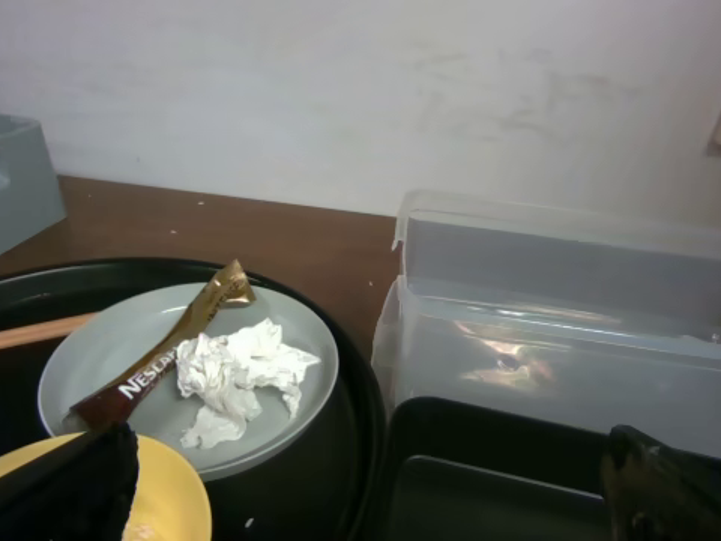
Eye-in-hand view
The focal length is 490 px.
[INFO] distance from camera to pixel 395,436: 28 centimetres
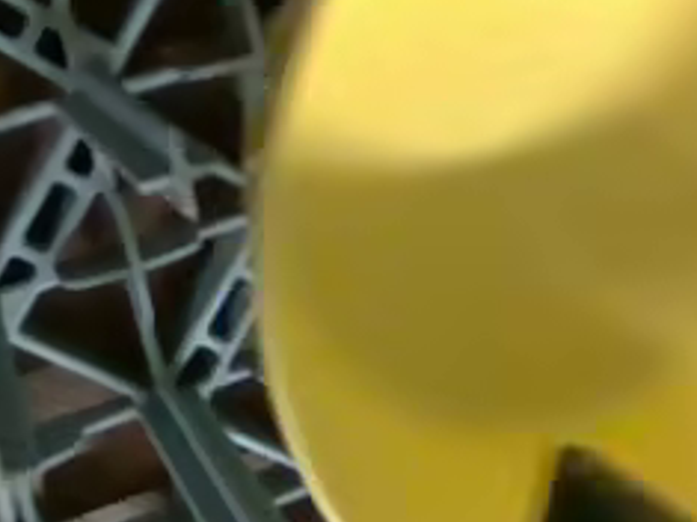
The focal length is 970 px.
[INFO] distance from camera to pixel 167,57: 20 centimetres
